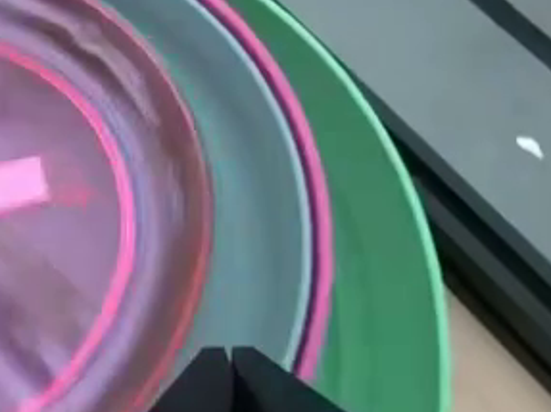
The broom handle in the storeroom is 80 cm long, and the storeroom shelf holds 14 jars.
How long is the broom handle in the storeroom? The broom handle in the storeroom is 80 cm long.
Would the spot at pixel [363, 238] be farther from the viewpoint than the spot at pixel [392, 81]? No
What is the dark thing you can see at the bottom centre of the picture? Black gripper tips
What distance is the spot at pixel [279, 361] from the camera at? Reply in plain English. 140mm.
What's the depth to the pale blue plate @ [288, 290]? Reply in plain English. Depth: 149mm.
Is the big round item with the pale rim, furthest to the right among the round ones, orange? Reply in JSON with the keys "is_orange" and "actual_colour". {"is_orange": false, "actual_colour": "green"}
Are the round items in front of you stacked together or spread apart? They are stacked together, one overlapping another.
